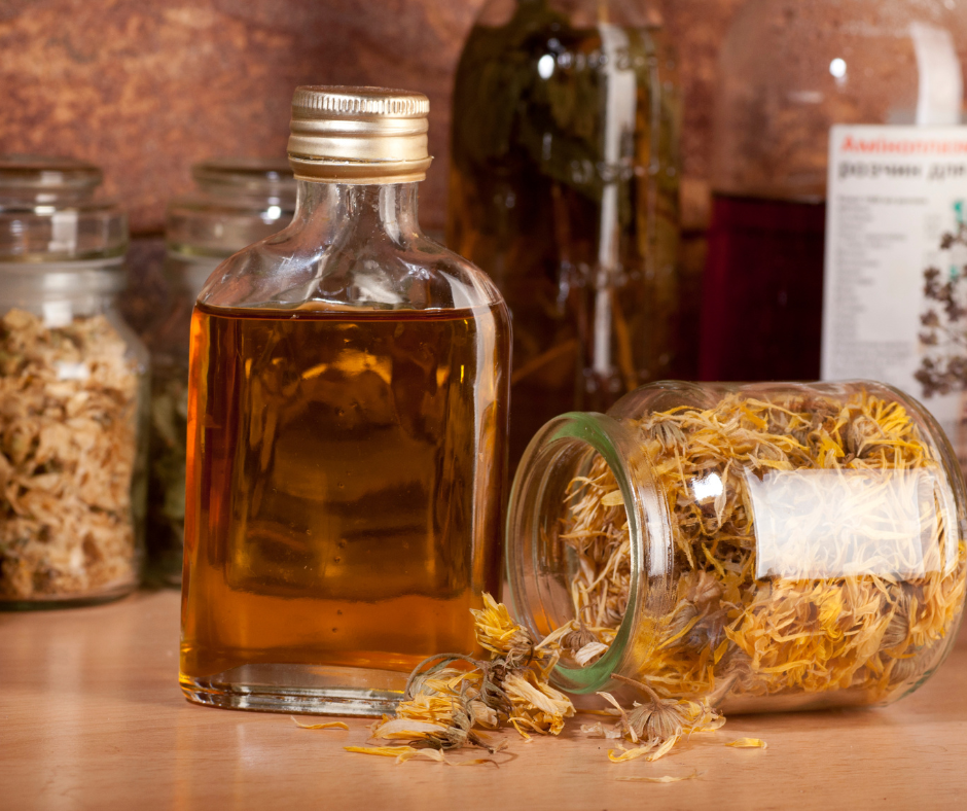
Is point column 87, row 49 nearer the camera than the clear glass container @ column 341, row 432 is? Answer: no
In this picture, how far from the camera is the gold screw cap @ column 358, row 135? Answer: The gold screw cap @ column 358, row 135 sits about 37.7 centimetres away.
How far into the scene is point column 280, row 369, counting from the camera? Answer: About 38.5 centimetres.
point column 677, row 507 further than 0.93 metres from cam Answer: no
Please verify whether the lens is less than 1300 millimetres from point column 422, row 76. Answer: yes
